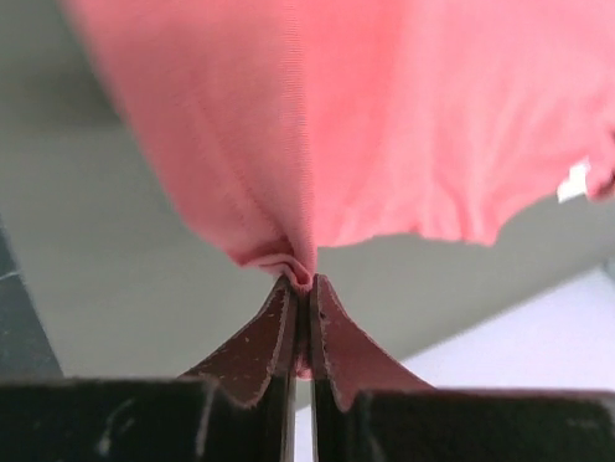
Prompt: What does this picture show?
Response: A dark gripper pinches the edge of a pinkish-red piece of cloth with a small white tag, above a plain grey surface.

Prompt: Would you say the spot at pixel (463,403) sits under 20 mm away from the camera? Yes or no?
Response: no

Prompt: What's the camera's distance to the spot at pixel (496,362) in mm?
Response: 565 mm from the camera.

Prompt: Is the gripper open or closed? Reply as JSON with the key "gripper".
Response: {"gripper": "closed"}

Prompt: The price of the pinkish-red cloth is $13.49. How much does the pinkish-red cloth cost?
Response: $13.49

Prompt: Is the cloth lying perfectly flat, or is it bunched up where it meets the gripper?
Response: Bunched up at the gripper

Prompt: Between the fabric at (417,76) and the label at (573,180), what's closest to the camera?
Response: It's the fabric.

